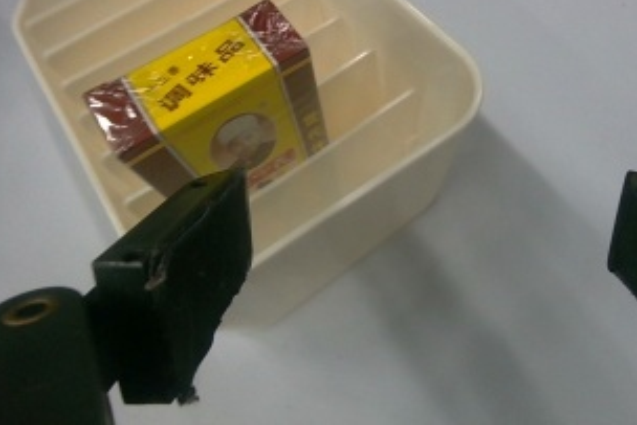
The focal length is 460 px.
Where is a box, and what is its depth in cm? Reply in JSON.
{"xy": [208, 97], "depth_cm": 12.0}
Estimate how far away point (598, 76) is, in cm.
27.1
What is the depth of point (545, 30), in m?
0.29
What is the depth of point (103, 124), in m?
0.12
